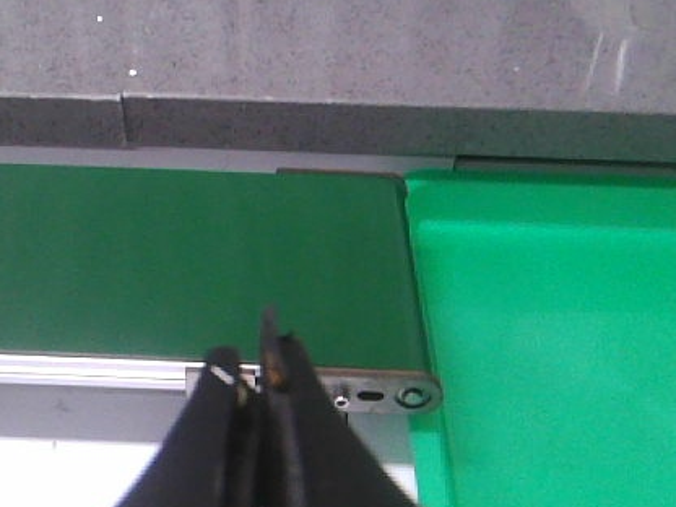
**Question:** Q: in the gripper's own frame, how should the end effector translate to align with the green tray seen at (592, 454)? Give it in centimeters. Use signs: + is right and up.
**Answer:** [17.9, -20.9]

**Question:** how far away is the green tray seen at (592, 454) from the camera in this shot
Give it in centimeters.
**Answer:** 42.4

